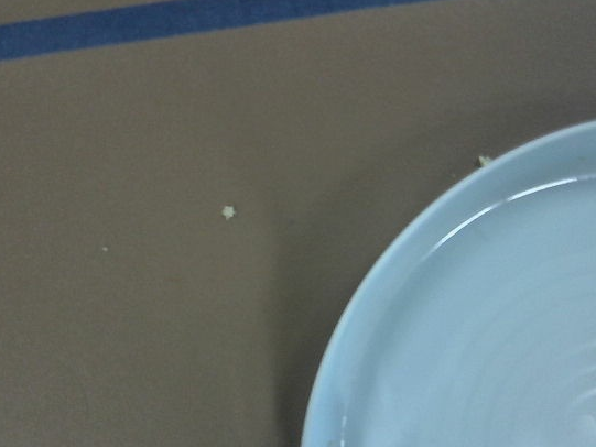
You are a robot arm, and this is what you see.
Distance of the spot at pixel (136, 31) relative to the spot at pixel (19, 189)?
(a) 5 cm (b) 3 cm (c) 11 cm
(a) 5 cm
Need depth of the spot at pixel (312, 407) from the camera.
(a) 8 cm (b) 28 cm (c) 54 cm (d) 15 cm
(d) 15 cm
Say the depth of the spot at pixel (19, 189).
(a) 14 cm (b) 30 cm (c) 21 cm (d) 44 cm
(a) 14 cm
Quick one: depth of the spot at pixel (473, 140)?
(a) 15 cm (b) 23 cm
(a) 15 cm
